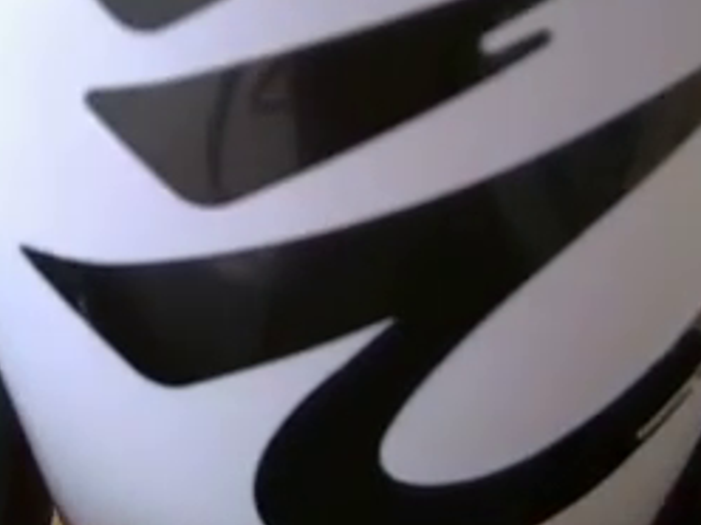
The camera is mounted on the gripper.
Question: Taking depth into account, what's the distance between the point at (552, 441) and the point at (349, 348)? In centimeters, please.
Answer: 1.7 cm.

Question: So is the point at (349, 348) further from the camera than 3 cm, would you say?
Answer: Yes.

Question: In this picture, how far from the camera is the point at (35, 405)? In centimeters, please.
Answer: 7.1 cm.

